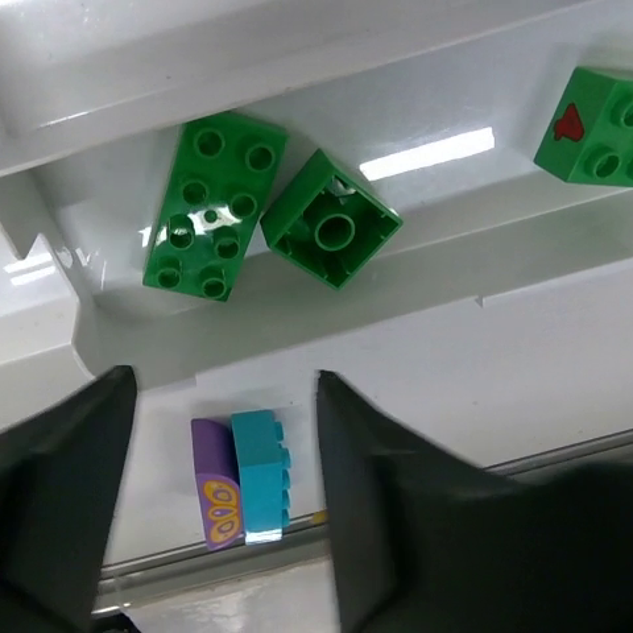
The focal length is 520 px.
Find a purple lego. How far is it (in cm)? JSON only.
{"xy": [215, 458], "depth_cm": 23.2}
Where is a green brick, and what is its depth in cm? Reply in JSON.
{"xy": [602, 139], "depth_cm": 16.0}
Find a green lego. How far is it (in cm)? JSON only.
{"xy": [230, 152], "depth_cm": 15.7}
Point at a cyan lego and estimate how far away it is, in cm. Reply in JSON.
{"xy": [259, 434], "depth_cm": 23.8}
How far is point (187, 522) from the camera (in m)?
0.298
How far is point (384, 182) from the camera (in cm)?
18.0
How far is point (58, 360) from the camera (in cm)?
20.3
